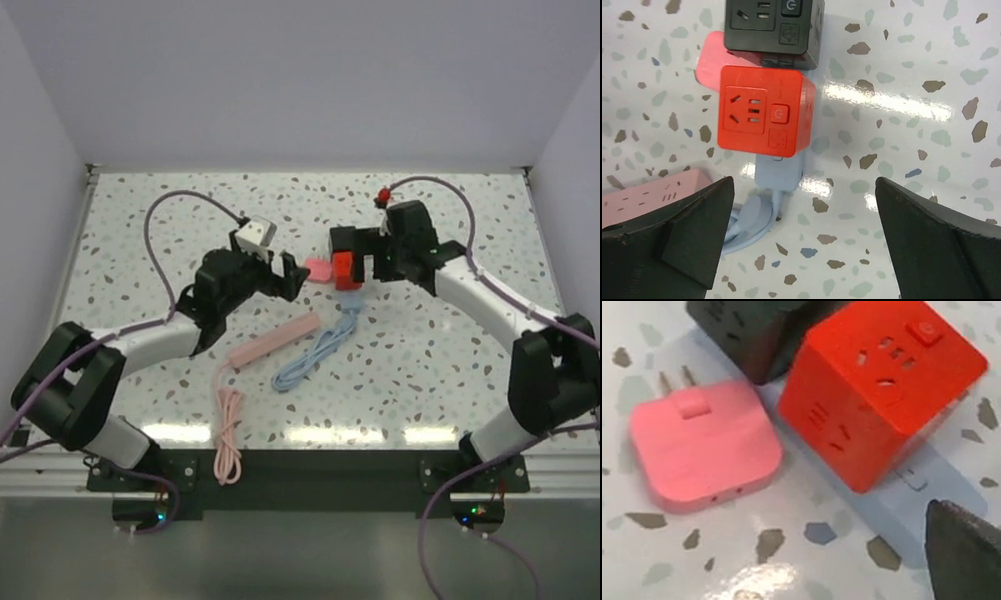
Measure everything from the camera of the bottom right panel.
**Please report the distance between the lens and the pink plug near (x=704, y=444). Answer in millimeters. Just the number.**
304

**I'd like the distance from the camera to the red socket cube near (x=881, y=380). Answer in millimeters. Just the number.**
257

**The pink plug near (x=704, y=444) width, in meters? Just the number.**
0.065

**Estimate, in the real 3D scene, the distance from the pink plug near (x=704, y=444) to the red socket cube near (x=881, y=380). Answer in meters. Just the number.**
0.092

